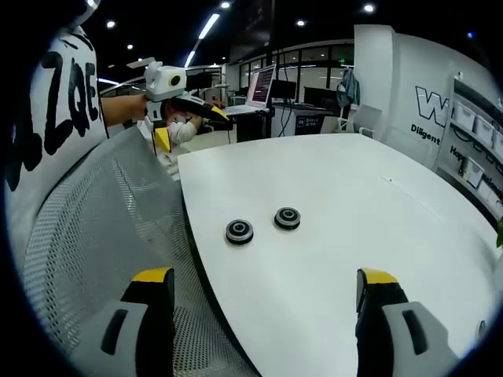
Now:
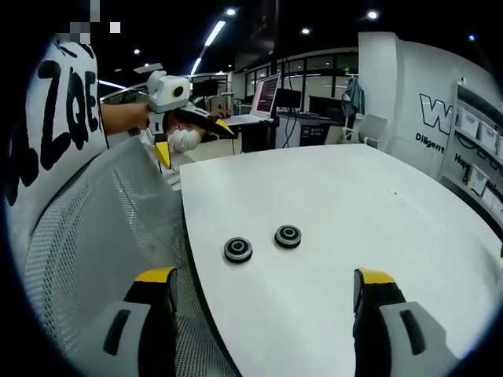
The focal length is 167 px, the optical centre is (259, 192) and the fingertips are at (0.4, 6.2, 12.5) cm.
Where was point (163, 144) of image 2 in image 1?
[162, 130]
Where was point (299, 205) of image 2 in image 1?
[296, 189]
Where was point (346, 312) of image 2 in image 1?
[347, 302]
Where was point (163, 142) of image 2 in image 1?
[163, 128]
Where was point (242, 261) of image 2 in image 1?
[243, 242]
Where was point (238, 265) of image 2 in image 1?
[240, 246]
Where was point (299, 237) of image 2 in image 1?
[298, 219]
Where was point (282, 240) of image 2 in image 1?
[282, 222]
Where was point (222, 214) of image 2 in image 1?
[222, 198]
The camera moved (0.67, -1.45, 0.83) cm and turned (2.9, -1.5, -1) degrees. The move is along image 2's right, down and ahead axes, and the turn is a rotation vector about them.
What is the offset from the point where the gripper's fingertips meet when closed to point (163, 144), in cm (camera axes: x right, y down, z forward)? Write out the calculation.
In image 1: (162, 130)
Lens distortion: too large to triangulate
Depth ≈ 23.1 cm
Right of the camera ≈ -15.7 cm
Down from the camera ≈ -7.7 cm
From the fingertips = (right, down, depth) - fingertips = (-15.7, -7.7, 23.1) - (0.4, 6.2, 12.5) = (-16.1, -13.9, 10.6) cm
Would closing now pinch that exact spot? no
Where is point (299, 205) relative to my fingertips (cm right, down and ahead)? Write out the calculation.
In image 1: (296, 189)
Lens distortion: small
Without the rotation = (296, 189) rotated by (-2.9, 1.5, 1) degrees = (301, 198)
Parallax in y = 198 - 205 = -7 px, too small to triangulate
Depth ≈ 36.8 cm
Right of the camera = (x - centre x) · depth / focal length = (299 - 259) · 36.8 / 167 = 8.8 cm
Down from the camera = (y - centre y) · depth / focal length = (205 - 192) · 36.8 / 167 = 2.9 cm
From the fingertips = (right, down, depth) - fingertips = (8.8, 2.9, 36.8) - (0.4, 6.2, 12.5) = (8.4, -3.3, 24.3) cm
Would closing now pinch that exact spot? no
